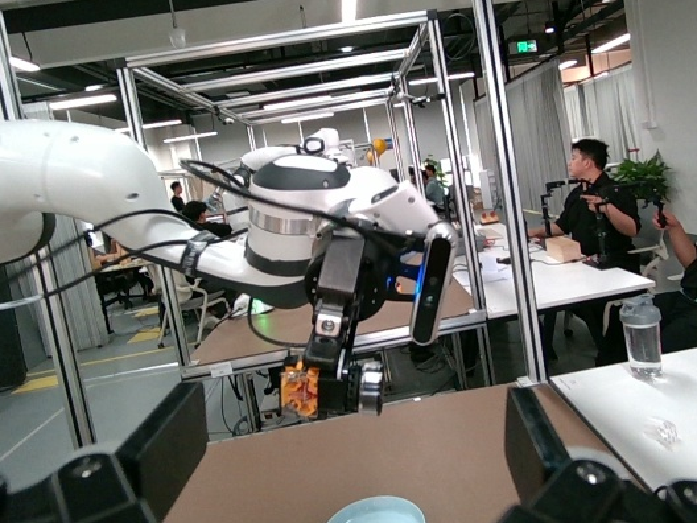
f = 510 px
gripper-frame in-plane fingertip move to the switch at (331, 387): 2 inches to the left / 6 inches down.
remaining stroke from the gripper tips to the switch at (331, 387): 12 inches.
